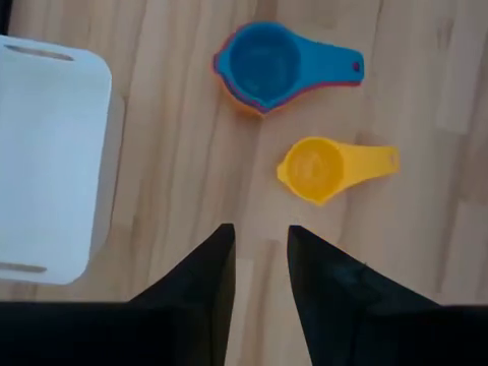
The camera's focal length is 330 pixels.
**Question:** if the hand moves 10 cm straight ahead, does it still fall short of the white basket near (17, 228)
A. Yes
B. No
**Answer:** A. Yes

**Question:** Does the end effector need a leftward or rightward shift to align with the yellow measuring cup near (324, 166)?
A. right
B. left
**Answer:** A. right

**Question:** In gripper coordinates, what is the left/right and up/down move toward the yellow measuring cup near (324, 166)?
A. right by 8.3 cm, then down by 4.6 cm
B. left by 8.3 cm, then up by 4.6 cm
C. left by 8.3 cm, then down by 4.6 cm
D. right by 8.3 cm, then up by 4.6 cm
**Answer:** A. right by 8.3 cm, then down by 4.6 cm

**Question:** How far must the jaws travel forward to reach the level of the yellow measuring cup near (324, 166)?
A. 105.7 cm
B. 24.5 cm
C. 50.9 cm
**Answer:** B. 24.5 cm

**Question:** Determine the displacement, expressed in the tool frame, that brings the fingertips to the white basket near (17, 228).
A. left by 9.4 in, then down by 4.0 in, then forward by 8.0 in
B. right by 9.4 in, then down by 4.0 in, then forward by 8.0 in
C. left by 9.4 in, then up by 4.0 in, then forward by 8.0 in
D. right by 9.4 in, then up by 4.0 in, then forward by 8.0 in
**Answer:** A. left by 9.4 in, then down by 4.0 in, then forward by 8.0 in

